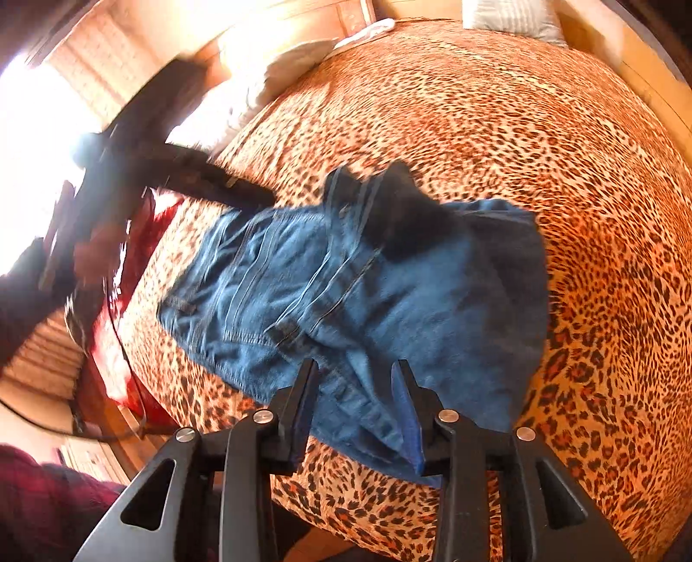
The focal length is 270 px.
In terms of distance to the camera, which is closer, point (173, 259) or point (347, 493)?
point (347, 493)

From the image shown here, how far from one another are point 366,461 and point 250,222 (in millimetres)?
271

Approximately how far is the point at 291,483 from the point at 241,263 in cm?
22.5

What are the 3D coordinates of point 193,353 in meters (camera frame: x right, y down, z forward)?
(-0.158, 0.057, 0.230)

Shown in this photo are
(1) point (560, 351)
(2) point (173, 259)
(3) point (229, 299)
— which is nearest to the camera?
(1) point (560, 351)

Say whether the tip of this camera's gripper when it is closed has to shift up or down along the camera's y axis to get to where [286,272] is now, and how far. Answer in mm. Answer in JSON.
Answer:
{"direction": "up", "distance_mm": 59}

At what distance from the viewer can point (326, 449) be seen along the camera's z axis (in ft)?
0.637

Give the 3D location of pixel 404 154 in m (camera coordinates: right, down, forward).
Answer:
(0.070, -0.184, 0.306)

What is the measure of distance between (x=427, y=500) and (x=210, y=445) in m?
0.175

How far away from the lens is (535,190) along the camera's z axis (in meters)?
0.232

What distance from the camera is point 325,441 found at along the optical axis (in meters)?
0.181

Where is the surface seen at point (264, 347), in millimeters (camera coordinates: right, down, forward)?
(-72, 43, 213)

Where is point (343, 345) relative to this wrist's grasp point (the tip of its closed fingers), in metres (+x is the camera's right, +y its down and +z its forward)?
(-0.007, -0.001, 0.061)

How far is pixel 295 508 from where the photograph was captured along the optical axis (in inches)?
7.08

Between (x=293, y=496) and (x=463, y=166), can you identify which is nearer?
(x=293, y=496)

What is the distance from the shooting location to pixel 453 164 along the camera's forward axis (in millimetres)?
278

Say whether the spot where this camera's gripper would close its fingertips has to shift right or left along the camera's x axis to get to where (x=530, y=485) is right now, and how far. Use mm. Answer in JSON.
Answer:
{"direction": "right", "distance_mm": 45}

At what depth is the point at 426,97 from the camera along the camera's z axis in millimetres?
358

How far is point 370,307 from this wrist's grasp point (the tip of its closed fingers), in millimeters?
67

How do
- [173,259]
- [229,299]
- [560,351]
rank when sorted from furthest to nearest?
[173,259]
[229,299]
[560,351]

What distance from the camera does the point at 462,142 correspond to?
0.290 meters

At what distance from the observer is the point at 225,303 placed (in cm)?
24.4

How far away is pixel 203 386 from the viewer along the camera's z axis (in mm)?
253

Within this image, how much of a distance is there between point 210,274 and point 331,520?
0.281 meters

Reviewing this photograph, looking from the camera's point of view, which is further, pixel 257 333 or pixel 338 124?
pixel 338 124

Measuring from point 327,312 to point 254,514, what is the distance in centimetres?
16.2

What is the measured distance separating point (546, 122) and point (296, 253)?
1.409 ft
